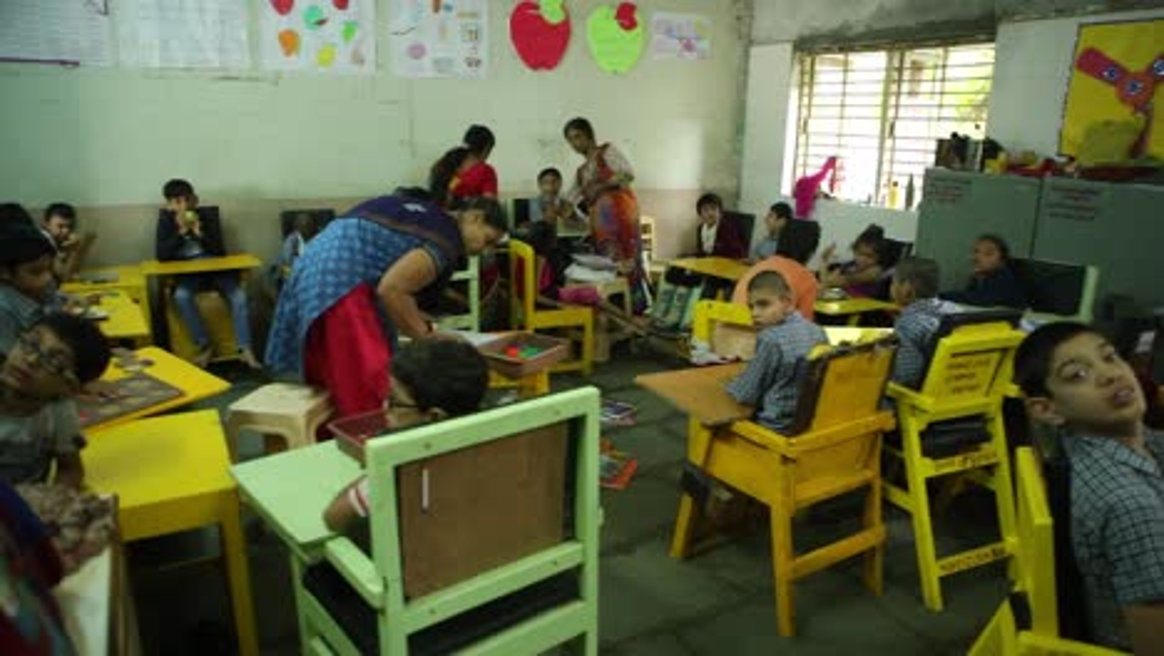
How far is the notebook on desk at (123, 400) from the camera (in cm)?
222.5
